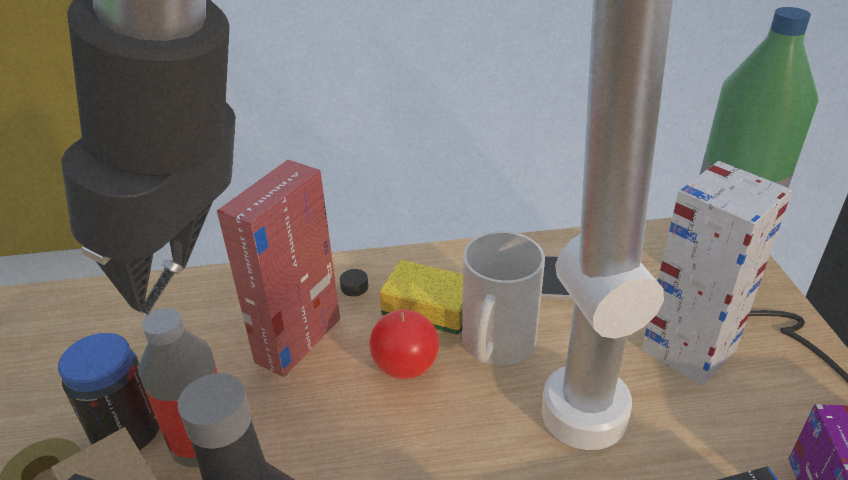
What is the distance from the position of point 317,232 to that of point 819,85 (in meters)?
2.45

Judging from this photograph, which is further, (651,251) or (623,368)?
(651,251)

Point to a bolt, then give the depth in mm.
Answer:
(161, 283), 450 mm

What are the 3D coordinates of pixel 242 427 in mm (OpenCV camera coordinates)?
(-83, 86, 329)

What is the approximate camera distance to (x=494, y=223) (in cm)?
195.0

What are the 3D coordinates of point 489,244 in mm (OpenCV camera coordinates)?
(67, 5, 734)

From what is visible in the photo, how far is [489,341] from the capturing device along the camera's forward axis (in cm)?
71.9

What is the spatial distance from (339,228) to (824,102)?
1736 mm

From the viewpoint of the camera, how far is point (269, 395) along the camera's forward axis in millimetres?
713

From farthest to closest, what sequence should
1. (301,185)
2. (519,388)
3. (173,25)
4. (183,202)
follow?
(519,388) → (301,185) → (183,202) → (173,25)

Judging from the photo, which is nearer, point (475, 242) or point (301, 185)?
point (301, 185)

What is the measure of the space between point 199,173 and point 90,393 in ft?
1.06

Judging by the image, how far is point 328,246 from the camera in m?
0.73

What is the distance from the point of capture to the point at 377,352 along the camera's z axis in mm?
697

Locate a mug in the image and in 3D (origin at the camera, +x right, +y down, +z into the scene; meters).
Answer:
[501,297], at (0.074, 0.055, 0.679)

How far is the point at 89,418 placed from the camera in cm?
61.9

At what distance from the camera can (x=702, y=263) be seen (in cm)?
64.1

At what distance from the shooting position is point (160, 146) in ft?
1.10

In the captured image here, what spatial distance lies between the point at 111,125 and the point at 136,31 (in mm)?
47
